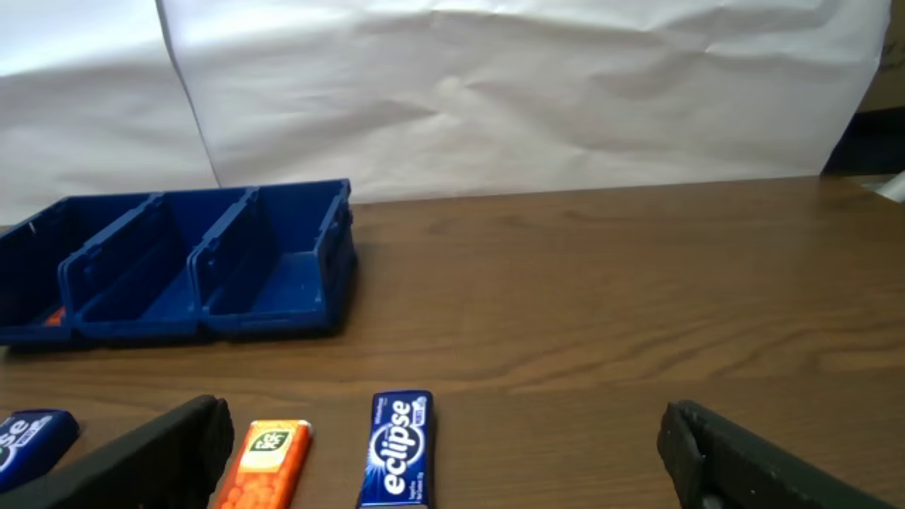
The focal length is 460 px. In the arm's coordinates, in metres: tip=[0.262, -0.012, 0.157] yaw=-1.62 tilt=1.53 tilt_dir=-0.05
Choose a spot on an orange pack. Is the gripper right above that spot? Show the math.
Orange pack: pixel (259, 487)
Where the gripper would land: below the picture
Gap right in the picture ≈ -0.115 m
Gap up in the picture ≈ 0.080 m
Picture right, in the arm's axes = (cos(yaw), sin(yaw)) = (cos(-1.62), sin(-1.62)) = (-0.049, -0.999)
Picture up, in the arm's axes = (-sin(yaw), cos(yaw)) = (0.999, -0.049)
Move = gap right × picture right + gap up × picture up = -0.115 × (-0.049, -0.999) + 0.080 × (0.999, -0.049) = (0.086, 0.111) m
Target = tip + move = (0.262, -0.012) + (0.086, 0.111) = (0.348, 0.099) m
Distance to move = √(0.086² + 0.111²) = 0.140 m
Lined up (within 0.02 m)? 0.140 ≥ 0.02, so no
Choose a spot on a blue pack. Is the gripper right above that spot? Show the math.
Blue pack: pixel (398, 485)
Where the gripper would land: below the picture
Gap right in the picture ≈ -0.038 m
Gap up in the picture ≈ 0.076 m
Picture right, in the arm's axes = (cos(yaw), sin(yaw)) = (cos(-1.62), sin(-1.62)) = (-0.049, -0.999)
Picture up, in the arm's axes = (-sin(yaw), cos(yaw)) = (0.999, -0.049)
Move = gap right × picture right + gap up × picture up = -0.038 × (-0.049, -0.999) + 0.076 × (0.999, -0.049) = (0.078, 0.034) m
Target = tip + move = (0.262, -0.012) + (0.078, 0.034) = (0.340, 0.022) m
Distance to move = √(0.078² + 0.034²) = 0.085 m
Lined up (within 0.02 m)? 0.085 ≥ 0.02, so no
